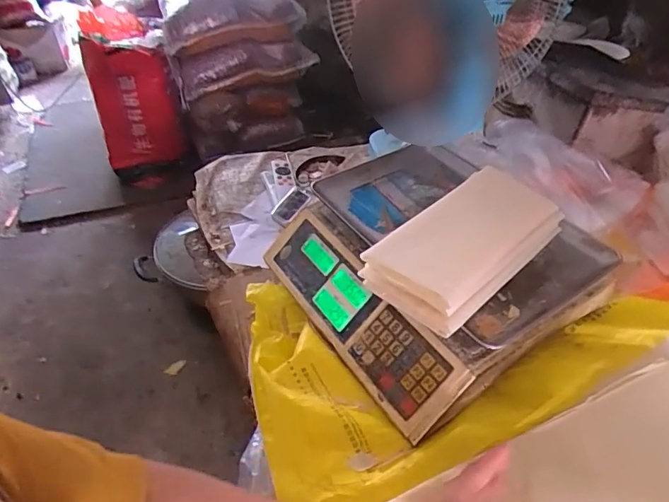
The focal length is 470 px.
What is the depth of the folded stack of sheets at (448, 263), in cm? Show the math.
Edge pixels: (392, 306), (522, 183)
Real size ≈ 20.4 cm
Size in pixels = √((522 - 392)² + (306 - 183)²) = 179 px
Depth = focal length · real size / size in pixels = 470 · 20.4 / 179 = 53.6 cm
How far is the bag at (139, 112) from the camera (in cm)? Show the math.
Edge pixels: (80, 36), (116, 172)
Real size ≈ 45.9 cm
Size in pixels = √((116 - 80)² + (172 - 36)²) = 141 px
Depth = focal length · real size / size in pixels = 470 · 45.9 / 141 = 153.0 cm
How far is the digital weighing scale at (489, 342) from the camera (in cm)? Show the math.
Edge pixels: (396, 429), (618, 255)
Real size ≈ 36.9 cm
Size in pixels = √((618 - 396)² + (429 - 255)²) = 282 px
Depth = focal length · real size / size in pixels = 470 · 36.9 / 282 = 61.5 cm
